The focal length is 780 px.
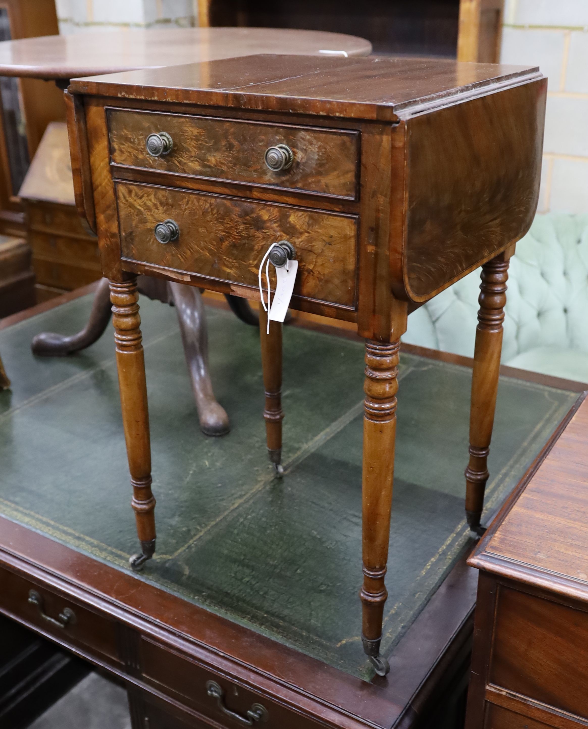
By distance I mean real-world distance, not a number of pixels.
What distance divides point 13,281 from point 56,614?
6.61 feet

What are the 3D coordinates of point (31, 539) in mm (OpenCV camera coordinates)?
(-461, 307, 1360)

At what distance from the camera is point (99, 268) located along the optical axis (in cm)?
306

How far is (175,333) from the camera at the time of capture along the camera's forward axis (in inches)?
86.9

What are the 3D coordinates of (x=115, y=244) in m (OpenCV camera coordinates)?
(-0.26, -0.17, 1.11)

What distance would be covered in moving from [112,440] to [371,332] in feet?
3.06

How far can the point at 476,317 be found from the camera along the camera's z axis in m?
2.04

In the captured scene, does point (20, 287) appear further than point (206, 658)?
Yes

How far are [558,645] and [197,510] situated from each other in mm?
792

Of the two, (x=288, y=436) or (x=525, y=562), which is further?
(x=288, y=436)

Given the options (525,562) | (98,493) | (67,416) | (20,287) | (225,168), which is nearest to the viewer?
(525,562)

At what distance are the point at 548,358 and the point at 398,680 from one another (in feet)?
3.84

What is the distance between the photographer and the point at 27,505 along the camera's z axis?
146 centimetres

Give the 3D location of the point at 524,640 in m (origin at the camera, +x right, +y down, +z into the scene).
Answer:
(0.24, 0.29, 0.83)

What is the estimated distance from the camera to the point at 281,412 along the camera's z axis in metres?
1.56

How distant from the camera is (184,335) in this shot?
1.87 metres

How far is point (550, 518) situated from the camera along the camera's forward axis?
88 centimetres

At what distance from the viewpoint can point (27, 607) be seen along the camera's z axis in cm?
137

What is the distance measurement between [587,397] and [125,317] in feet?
2.29

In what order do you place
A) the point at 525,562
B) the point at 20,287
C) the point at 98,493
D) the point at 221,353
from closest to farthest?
1. the point at 525,562
2. the point at 98,493
3. the point at 221,353
4. the point at 20,287

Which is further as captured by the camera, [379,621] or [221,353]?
[221,353]

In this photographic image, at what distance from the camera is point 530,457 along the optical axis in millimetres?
1580

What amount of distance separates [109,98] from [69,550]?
75 centimetres
